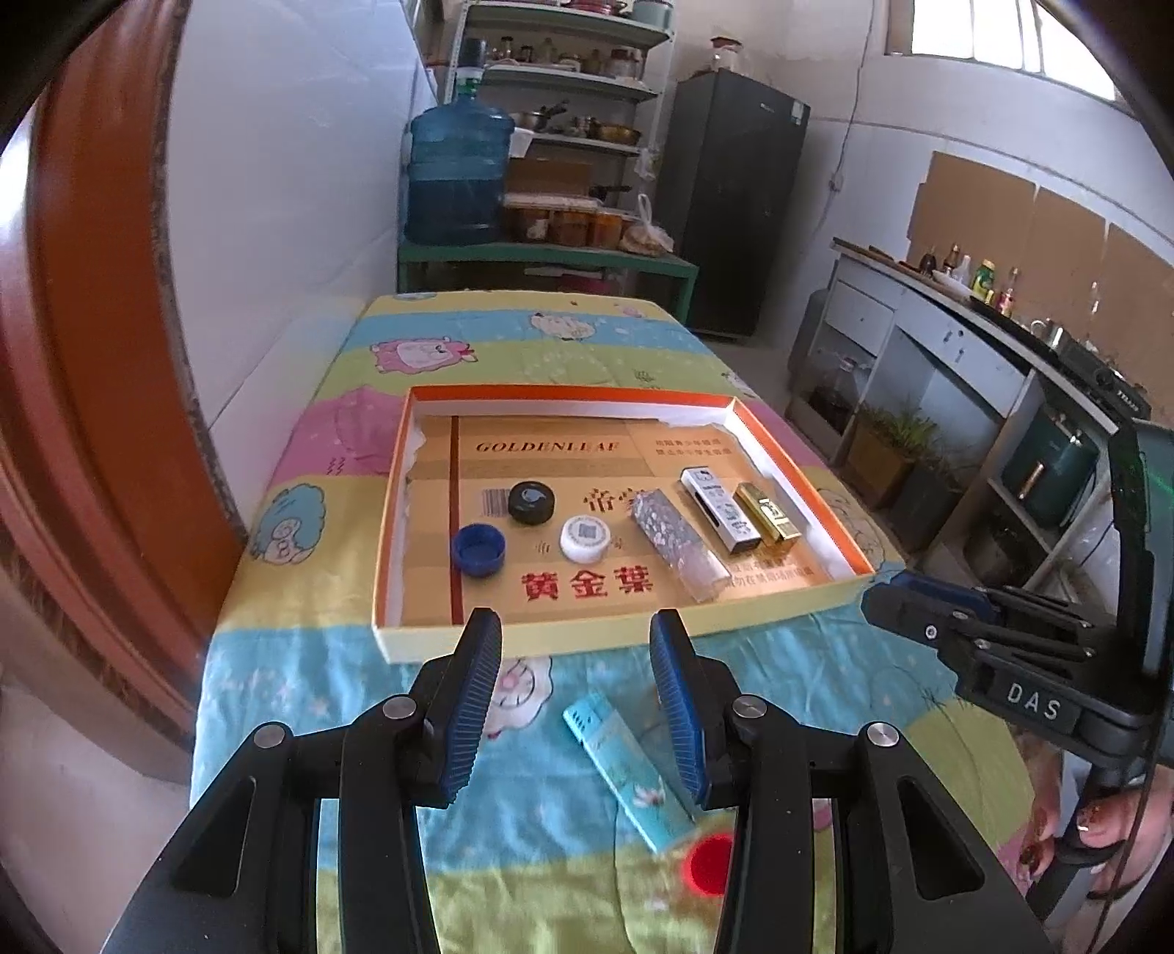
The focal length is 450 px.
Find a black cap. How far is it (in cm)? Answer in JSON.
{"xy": [531, 501], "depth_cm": 28.5}
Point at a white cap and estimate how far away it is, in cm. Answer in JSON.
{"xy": [585, 537], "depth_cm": 26.9}
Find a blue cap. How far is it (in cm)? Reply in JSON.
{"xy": [479, 549], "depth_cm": 25.5}
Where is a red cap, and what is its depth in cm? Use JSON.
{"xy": [708, 865], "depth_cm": 14.1}
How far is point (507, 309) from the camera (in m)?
0.62
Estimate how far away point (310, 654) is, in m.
0.19
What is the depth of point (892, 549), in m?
0.33
